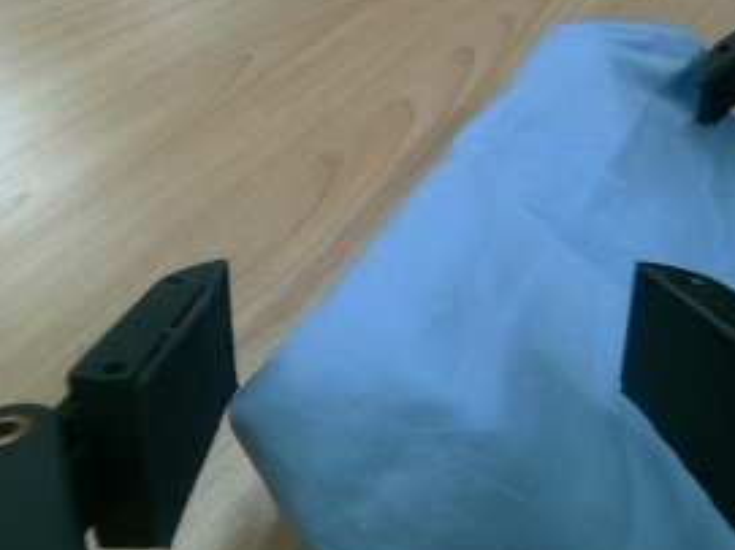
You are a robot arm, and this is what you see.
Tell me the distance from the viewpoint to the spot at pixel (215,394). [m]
Depth: 0.090 meters.

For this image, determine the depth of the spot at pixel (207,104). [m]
Maybe 0.211 meters.

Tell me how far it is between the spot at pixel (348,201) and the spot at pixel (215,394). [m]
About 0.105 meters apart.

